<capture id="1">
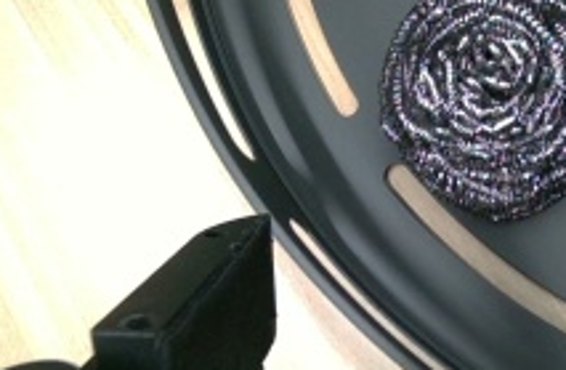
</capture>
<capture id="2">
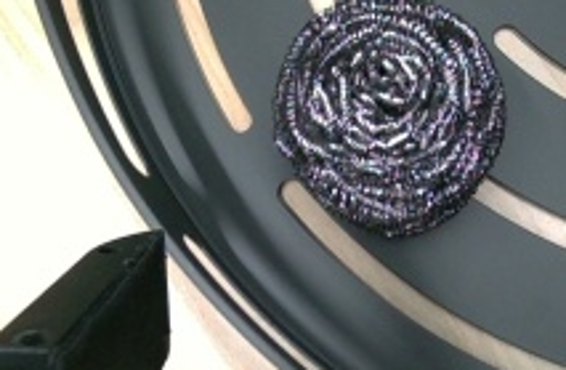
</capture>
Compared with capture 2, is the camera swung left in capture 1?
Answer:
yes
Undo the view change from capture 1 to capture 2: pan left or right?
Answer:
left
